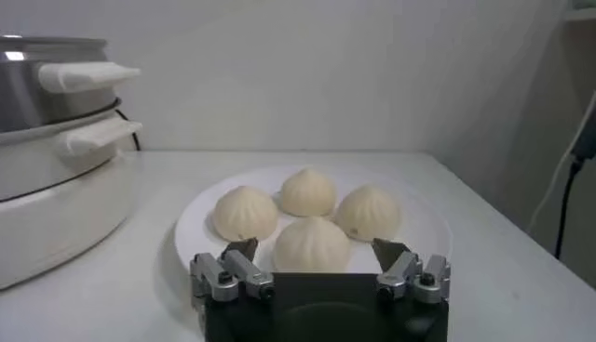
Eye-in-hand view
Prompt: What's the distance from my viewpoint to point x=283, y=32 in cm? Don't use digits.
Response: Fifty-six centimetres

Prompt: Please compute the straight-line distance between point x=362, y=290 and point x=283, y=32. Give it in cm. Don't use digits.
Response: Fifty-two centimetres

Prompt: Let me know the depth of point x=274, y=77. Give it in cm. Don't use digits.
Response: Fifty-nine centimetres

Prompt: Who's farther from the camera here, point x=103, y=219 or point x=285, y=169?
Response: Point x=285, y=169

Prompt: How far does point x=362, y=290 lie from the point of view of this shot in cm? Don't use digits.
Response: Fifteen centimetres

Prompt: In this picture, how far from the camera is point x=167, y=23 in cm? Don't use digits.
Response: Fifty-six centimetres

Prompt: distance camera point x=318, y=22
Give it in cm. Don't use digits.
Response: Fifty-five centimetres

